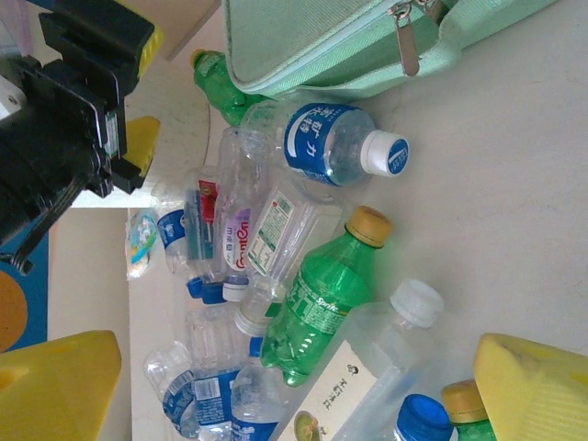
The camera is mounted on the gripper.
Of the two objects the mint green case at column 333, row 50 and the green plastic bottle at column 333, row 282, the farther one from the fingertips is the mint green case.
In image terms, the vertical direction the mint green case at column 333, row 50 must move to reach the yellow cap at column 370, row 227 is down.
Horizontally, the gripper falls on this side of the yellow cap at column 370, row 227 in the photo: left
